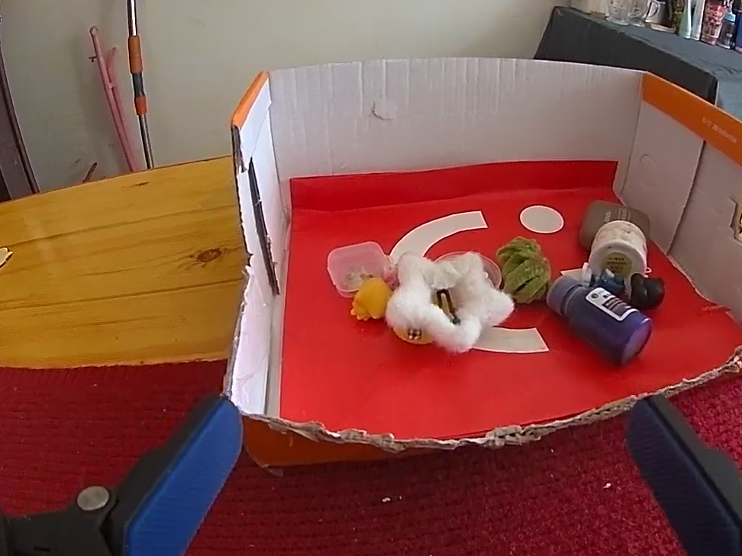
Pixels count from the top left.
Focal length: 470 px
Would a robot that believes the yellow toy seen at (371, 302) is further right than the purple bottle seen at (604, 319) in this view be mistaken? yes
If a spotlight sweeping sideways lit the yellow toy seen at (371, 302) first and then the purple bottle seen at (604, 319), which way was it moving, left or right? right
